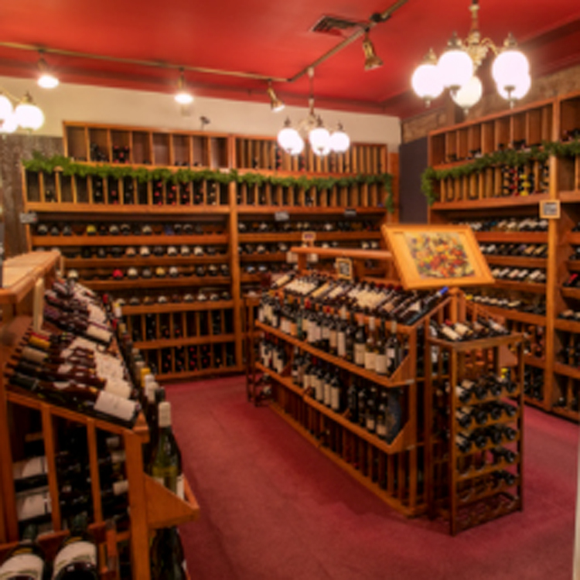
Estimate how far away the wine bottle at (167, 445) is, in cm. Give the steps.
Edges: (164, 400), (177, 496)
Physical span ≈ 35.8 cm
Span in the image = sqrt((177 - 164)^2 + (496 - 400)^2) = 97 px
Focal length ≈ 500 px
Distance = focal length * physical span / span in the image = 500 * 35.8 / 97 = 184.5 cm
